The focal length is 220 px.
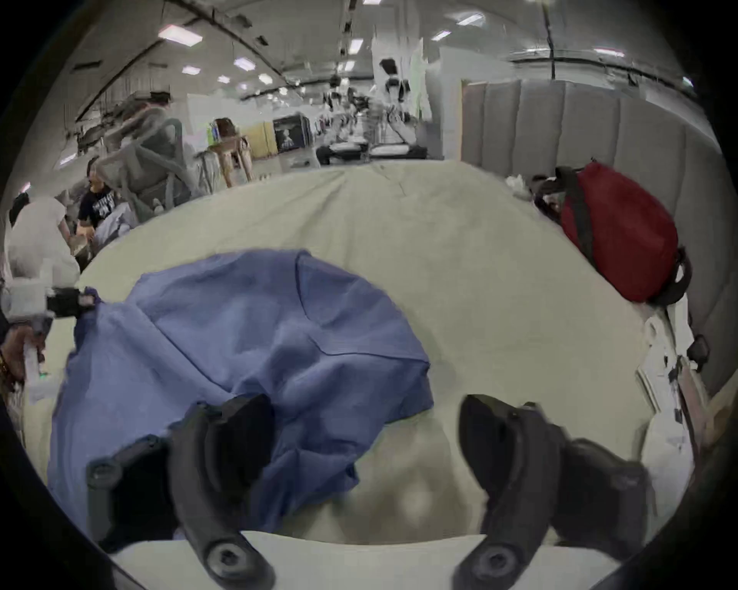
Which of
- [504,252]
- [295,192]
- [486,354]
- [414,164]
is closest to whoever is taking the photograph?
[486,354]

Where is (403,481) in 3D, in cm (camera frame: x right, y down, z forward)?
(1.8, 9.6, 8.5)

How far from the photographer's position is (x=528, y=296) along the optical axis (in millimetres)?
172

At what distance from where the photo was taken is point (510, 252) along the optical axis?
0.22 metres

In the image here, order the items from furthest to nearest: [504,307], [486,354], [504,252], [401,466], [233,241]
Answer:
1. [233,241]
2. [504,252]
3. [504,307]
4. [486,354]
5. [401,466]

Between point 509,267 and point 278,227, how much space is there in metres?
0.30

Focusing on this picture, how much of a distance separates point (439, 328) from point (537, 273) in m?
0.15

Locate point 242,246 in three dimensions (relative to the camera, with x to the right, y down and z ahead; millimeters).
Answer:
(-167, -65, 254)

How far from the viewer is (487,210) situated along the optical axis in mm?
306

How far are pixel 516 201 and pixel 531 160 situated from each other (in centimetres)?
30.8

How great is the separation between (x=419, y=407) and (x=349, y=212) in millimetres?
270

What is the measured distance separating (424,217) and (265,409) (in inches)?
11.20

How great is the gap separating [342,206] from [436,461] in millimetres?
328

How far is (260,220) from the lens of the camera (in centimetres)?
31.1

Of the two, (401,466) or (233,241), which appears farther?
(233,241)

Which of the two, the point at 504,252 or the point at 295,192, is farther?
the point at 295,192

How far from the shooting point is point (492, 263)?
20.8cm

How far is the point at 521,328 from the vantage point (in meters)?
0.15

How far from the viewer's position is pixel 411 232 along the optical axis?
252mm

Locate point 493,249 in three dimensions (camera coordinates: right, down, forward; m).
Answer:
(0.145, -0.053, 0.226)

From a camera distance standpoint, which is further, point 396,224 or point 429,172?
point 429,172

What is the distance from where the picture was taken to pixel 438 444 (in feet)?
0.32

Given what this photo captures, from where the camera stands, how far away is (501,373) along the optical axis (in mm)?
124
